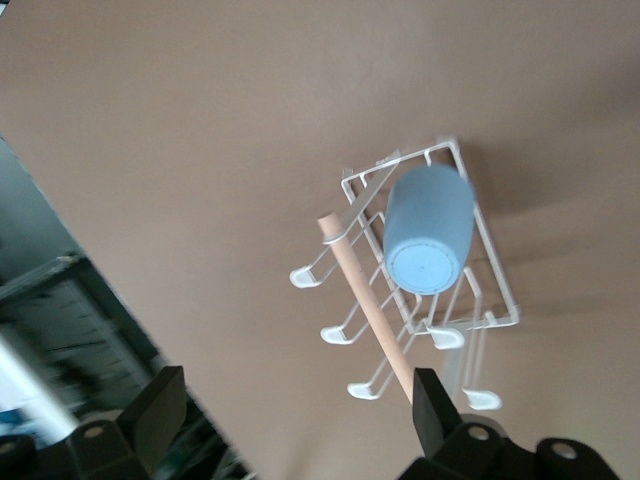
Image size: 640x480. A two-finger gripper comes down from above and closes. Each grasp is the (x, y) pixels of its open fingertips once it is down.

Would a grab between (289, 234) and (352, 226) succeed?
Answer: No

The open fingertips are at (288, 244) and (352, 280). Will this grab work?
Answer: Yes

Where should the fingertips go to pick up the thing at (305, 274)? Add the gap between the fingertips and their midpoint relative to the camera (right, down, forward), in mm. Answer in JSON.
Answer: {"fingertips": [[291, 269], [349, 256]], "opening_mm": 69, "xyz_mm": [-4, 18, 368]}

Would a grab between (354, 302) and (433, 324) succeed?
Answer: Yes

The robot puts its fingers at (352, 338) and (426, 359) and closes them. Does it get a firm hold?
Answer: No

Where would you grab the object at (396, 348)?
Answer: [[355, 300], [400, 255]]

